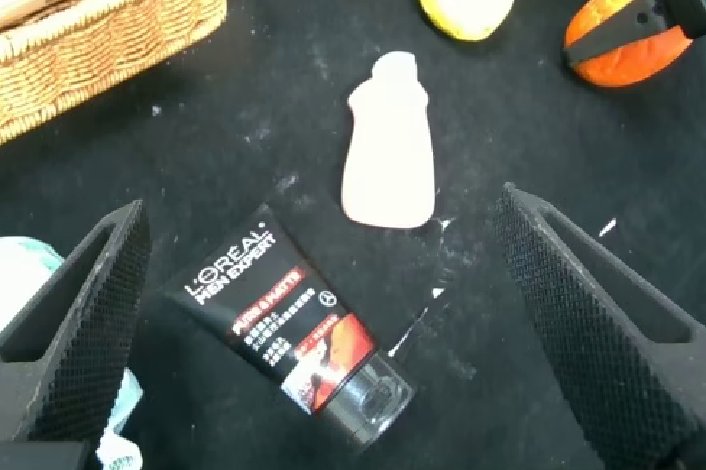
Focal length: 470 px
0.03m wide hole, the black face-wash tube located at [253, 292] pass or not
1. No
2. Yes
1.
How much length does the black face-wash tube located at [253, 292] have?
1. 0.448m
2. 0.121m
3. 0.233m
2.
